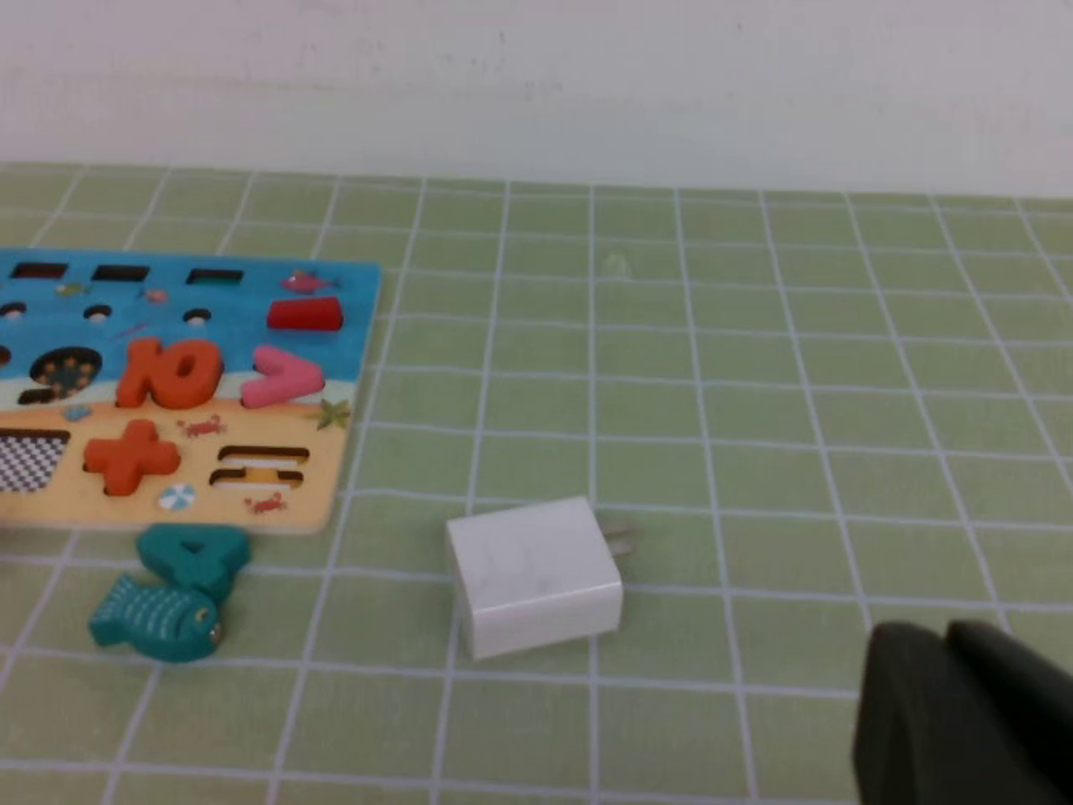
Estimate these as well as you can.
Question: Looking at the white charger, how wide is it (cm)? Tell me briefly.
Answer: It measures about 5.6 cm.

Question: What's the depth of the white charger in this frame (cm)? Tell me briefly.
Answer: Around 34.8 cm.

